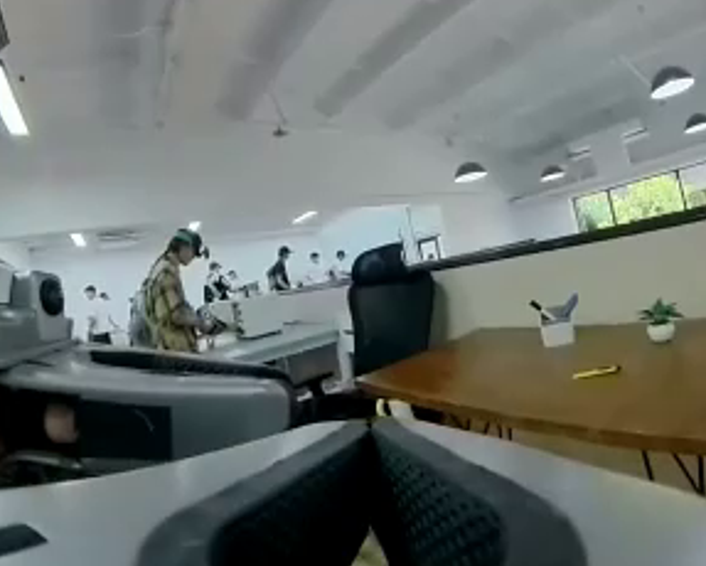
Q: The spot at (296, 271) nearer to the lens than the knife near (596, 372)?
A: nope
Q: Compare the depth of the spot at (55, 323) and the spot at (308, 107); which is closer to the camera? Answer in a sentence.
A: The spot at (55, 323) is nearer the lens.
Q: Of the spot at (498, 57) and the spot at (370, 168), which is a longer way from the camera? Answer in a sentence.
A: The spot at (370, 168) is the more distant one.
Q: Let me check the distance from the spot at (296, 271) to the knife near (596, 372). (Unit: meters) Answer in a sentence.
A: I'd say 4.71 m.
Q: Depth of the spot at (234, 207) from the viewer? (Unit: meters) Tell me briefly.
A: 4.76 m from the camera.
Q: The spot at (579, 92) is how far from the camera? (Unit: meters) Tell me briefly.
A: Close to 4.81 m.
